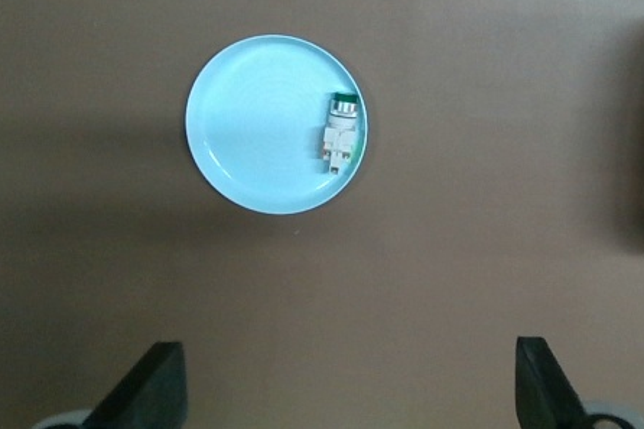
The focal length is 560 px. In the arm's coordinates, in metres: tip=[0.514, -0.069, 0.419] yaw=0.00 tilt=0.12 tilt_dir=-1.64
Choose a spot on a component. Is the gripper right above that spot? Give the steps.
Component: at (338, 136)
Where the gripper would land: (382, 115)
Offset right in the picture ≈ -0.043 m
Offset up in the picture ≈ -0.015 m
Picture right, in the arm's axes = (cos(yaw), sin(yaw)) = (cos(0.00), sin(0.00)) = (1.000, 0.000)
Picture up, in the arm's axes = (-sin(yaw), cos(yaw)) = (0.000, 1.000)
Move = offset right · picture right + offset up · picture up = -0.043 · (1.000, 0.000) + (-0.015) · (0.000, 1.000) = (-0.043, -0.015) m
New position = tip + move = (0.514, -0.069) + (-0.043, -0.015) = (0.471, -0.084) m
Length of the move = √((-0.043)² + (-0.015)²) = 0.046 m
Lined up (within 0.02 m)? 0.046 ≥ 0.02, so no
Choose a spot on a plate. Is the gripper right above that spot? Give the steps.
Plate: at (243, 120)
Where the gripper would land: (382, 115)
Offset right in the picture ≈ -0.145 m
Offset up in the picture ≈ -0.003 m
Picture right, in the arm's axes = (cos(yaw), sin(yaw)) = (cos(0.00), sin(0.00)) = (1.000, 0.000)
Picture up, in the arm's axes = (-sin(yaw), cos(yaw)) = (0.000, 1.000)
Move = offset right · picture right + offset up · picture up = -0.145 · (1.000, 0.000) + (-0.003) · (0.000, 1.000) = (-0.145, -0.003) m
New position = tip + move = (0.514, -0.069) + (-0.145, -0.003) = (0.369, -0.072) m
Length of the move = √((-0.145)² + (-0.003)²) = 0.145 m
Lined up (within 0.02 m)? 0.145 ≥ 0.02, so no
